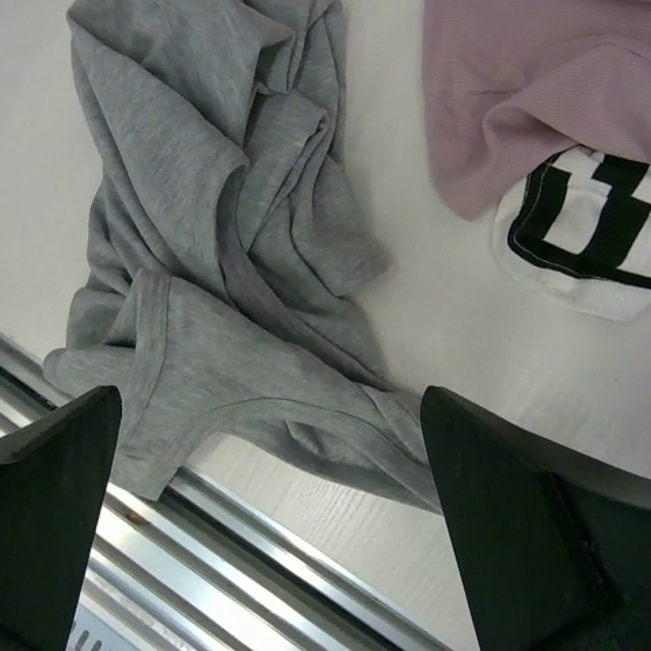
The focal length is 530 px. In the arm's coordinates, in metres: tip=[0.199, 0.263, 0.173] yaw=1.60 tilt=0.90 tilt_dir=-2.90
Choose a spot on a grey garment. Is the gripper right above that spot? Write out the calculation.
Grey garment: pixel (210, 98)
Where the gripper would land: (337, 367)
Error right in the image ≈ -0.057 m
Error up in the image ≈ 0.135 m
Image right, in the arm's axes = (cos(yaw), sin(yaw)) = (cos(1.60), sin(1.60)) = (-0.029, 1.000)
Image up, in the arm's axes = (-sin(yaw), cos(yaw)) = (-1.000, -0.029)
Move = error right · image right + error up · image up = -0.057 · (-0.029, 1.000) + 0.135 · (-1.000, -0.029) = (-0.133, -0.061) m
Goal = tip + move = (0.199, 0.263) + (-0.133, -0.061) = (0.066, 0.202) m
Distance to move = √((-0.133)² + (-0.061)²) = 0.146 m
Lined up (within 0.02 m)? 0.146 ≥ 0.02, so no
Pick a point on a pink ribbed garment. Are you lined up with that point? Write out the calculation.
Pink ribbed garment: pixel (530, 77)
Where the gripper would land: (337, 367)
Error right in the image ≈ 0.096 m
Error up in the image ≈ 0.144 m
Image right, in the arm's axes = (cos(yaw), sin(yaw)) = (cos(1.60), sin(1.60)) = (-0.029, 1.000)
Image up, in the arm's axes = (-sin(yaw), cos(yaw)) = (-1.000, -0.029)
Move = error right · image right + error up · image up = 0.096 · (-0.029, 1.000) + 0.144 · (-1.000, -0.029) = (-0.147, 0.092) m
Goal = tip + move = (0.199, 0.263) + (-0.147, 0.092) = (0.052, 0.355) m
Distance to move = √((-0.147)² + 0.092²) = 0.173 m
Lined up (within 0.02 m)? 0.173 ≥ 0.02, so no
